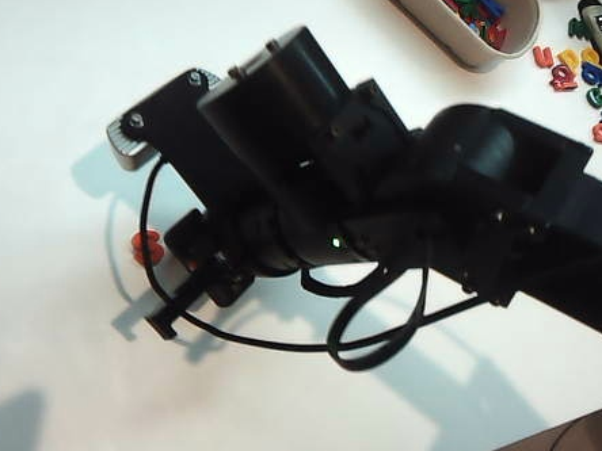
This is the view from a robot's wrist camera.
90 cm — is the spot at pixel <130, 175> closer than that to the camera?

yes

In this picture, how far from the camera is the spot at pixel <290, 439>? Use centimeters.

44.5 cm, roughly.

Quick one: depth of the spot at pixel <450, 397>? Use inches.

It's about 19.7 in away.

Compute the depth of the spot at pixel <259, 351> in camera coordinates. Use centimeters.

Maybe 45.6 cm.

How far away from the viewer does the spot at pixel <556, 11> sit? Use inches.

It's roughly 27.4 in from the lens.

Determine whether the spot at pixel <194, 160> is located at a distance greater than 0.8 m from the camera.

no

